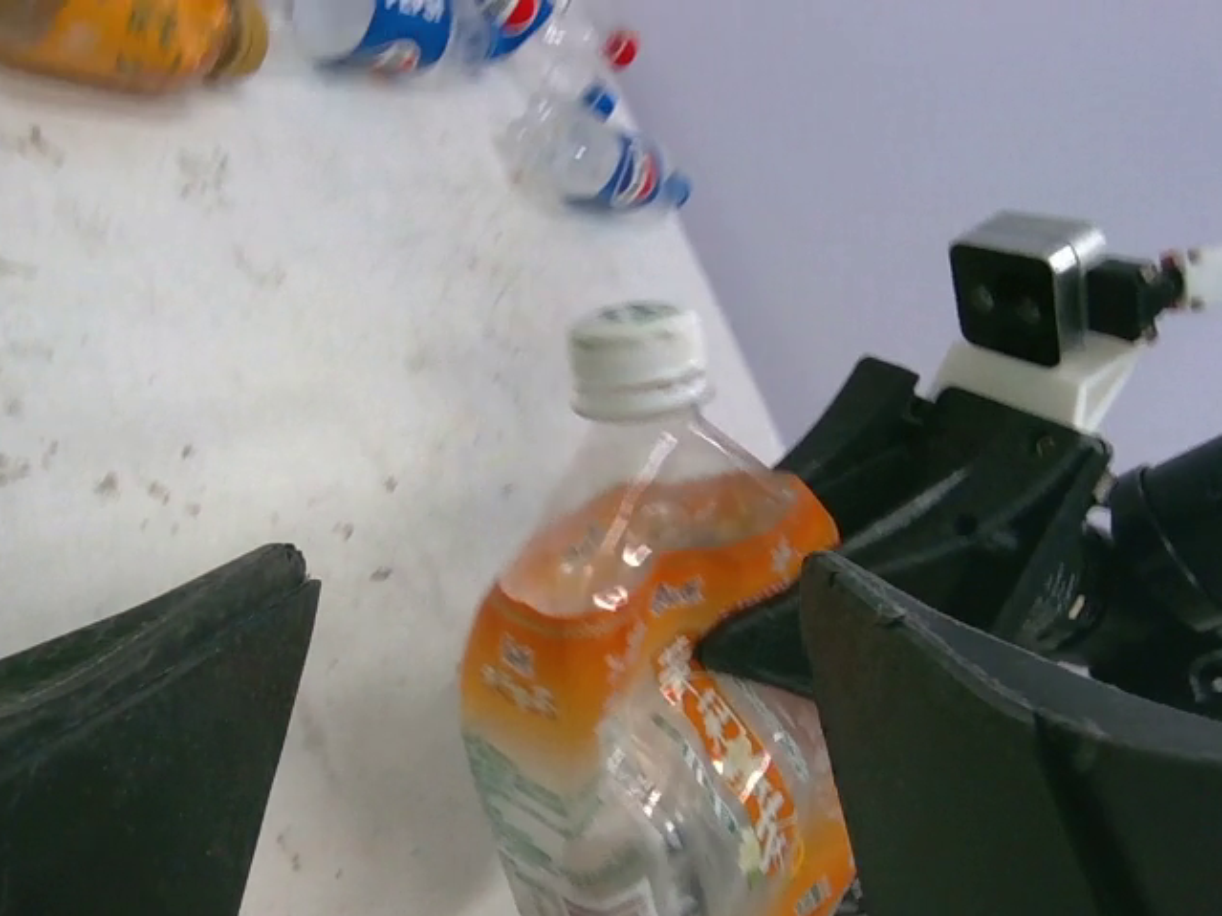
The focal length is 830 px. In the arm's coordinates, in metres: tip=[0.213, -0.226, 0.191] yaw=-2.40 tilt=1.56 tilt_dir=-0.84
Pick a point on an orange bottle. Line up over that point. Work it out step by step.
Orange bottle: at (140, 46)
Where the gripper would land: (103, 771)
Error right in the image ≈ -0.097 m, after correcting for the viewing angle (in raw pixels, the point is right of the landing spot)
Error up in the image ≈ 0.239 m
Image right, in the arm's axes = (cos(yaw), sin(yaw)) = (cos(-2.40), sin(-2.40)) = (-0.737, -0.675)
Image up, in the arm's axes = (-sin(yaw), cos(yaw)) = (0.675, -0.737)
Move = error right · image right + error up · image up = -0.097 · (-0.737, -0.675) + 0.239 · (0.675, -0.737) = (0.233, -0.111) m
Target = tip + move = (0.213, -0.226) + (0.233, -0.111) = (0.446, -0.337) m
Length of the move = √(0.233² + (-0.111)²) = 0.258 m
Lined up before the move (within 0.02 m)? 0.258 ≥ 0.02, so no
